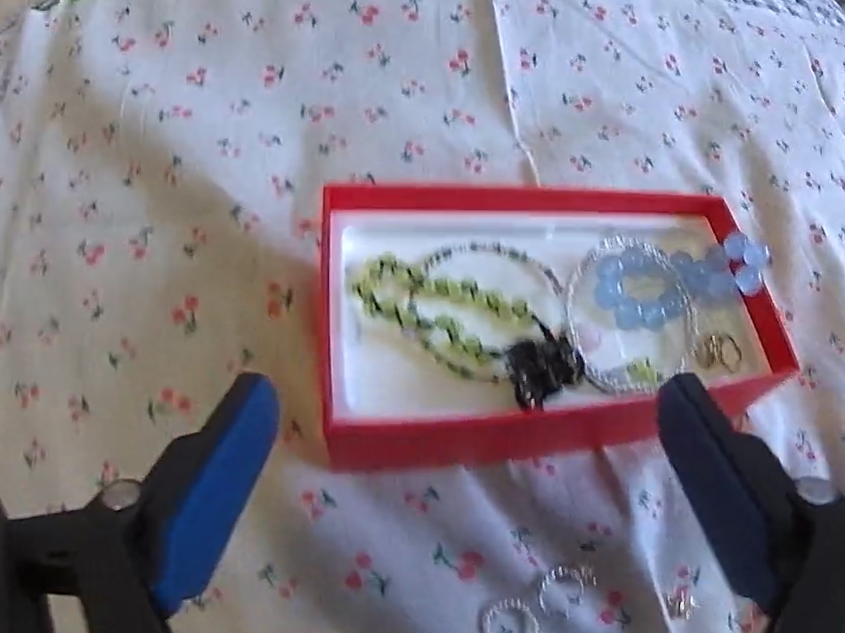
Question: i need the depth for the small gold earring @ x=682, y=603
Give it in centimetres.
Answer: 17.4 cm

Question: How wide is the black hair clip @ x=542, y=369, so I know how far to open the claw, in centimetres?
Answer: 2.4 cm

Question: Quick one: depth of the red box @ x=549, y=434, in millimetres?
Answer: 176 mm

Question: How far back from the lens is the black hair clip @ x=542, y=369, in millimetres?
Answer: 169 mm

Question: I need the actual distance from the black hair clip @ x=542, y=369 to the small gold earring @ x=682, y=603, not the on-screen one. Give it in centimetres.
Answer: 12.5 cm

